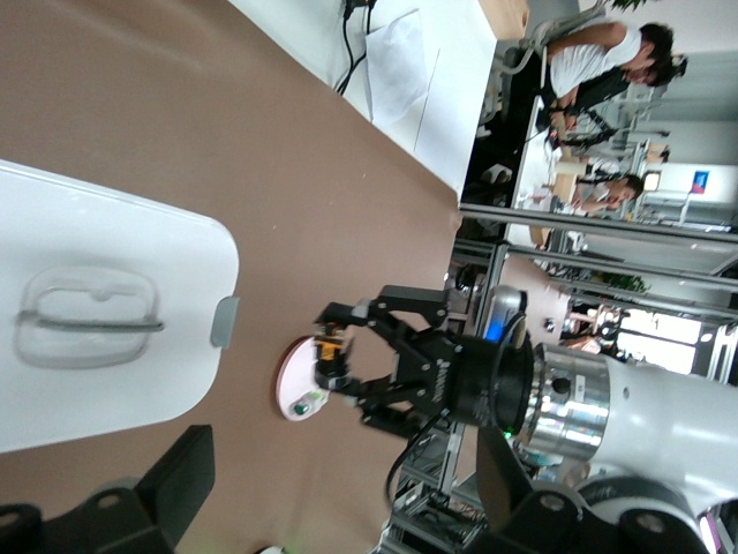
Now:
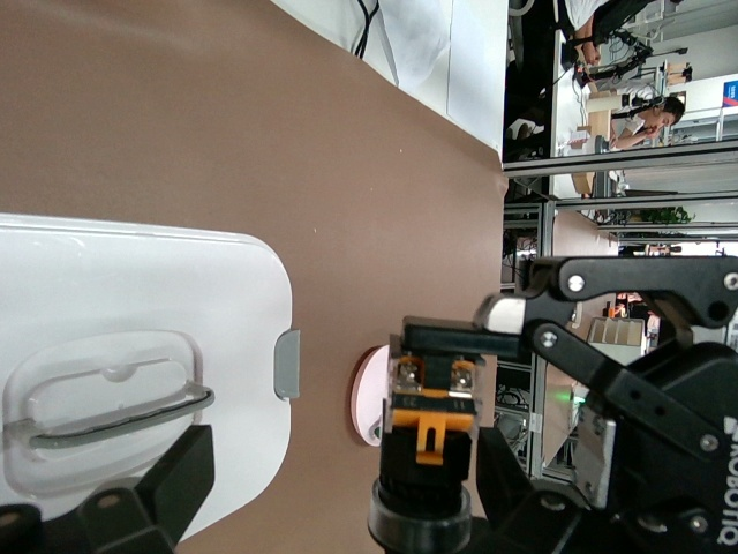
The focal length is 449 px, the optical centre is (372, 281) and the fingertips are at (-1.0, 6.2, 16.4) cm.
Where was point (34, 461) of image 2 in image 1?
[33, 339]
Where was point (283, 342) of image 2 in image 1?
[223, 304]
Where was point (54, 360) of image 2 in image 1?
[60, 276]
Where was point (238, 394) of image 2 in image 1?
[181, 332]
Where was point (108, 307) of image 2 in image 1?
[102, 249]
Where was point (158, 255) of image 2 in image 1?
[143, 220]
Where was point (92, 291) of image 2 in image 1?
[93, 235]
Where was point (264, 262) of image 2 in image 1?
[221, 242]
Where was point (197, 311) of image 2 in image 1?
[163, 265]
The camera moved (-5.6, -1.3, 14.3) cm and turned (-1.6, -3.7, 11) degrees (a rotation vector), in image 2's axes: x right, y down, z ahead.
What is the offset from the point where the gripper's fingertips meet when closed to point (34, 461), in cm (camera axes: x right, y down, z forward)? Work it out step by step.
In image 1: (33, 339)
Lens distortion: small
With the camera's turn undone = (33, 339) rotated by (1.6, 3.7, -11) degrees = (93, 382)
Parallax in y = 382 - 461 = -79 px
Pixels from centre = 382 - 281 = 101 px
Depth = (focal length * move down - pixels from centre * move ahead) / parallax = (449 * (-1.3) - 101 * 14.3) / (-79) = (-583.7 - 1444.3) / (-79) = -2028 / (-79) = 25.7 cm
Right of the camera ≈ -19.7 cm
Down from the camera ≈ 10.3 cm
Offset = (right, down, depth) - fingertips = (-19.7, 10.3, 25.7) - (-1.0, 6.2, 16.4) = (-18.7, 4.1, 9.3) cm
Between the fingers? no
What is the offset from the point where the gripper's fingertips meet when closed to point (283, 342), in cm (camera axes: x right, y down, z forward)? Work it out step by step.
In image 1: (223, 304)
Lens distortion: small
With the camera's turn undone = (223, 304) rotated by (1.6, 3.7, -11) degrees = (260, 316)
Parallax in y = 316 - 342 = -26 px
Pixels from centre = 316 - 281 = 35 px
Depth = (focal length * move down - pixels from centre * move ahead) / parallax = (449 * (-1.3) - 35 * 14.3) / (-26) = (-583.7 - 500.5) / (-26) = -1084.2 / (-26) = 41.7 cm
Right of the camera = (x - centre x) * depth / focal length = (283 - 372) * 41.7 / 449 = -8.3 cm
Down from the camera = (y - centre y) * depth / focal length = (342 - 281) * 41.7 / 449 = 5.7 cm
Offset = (right, down, depth) - fingertips = (-8.3, 5.7, 41.7) - (-1.0, 6.2, 16.4) = (-7.3, -0.5, 25.3) cm
Between the fingers? no
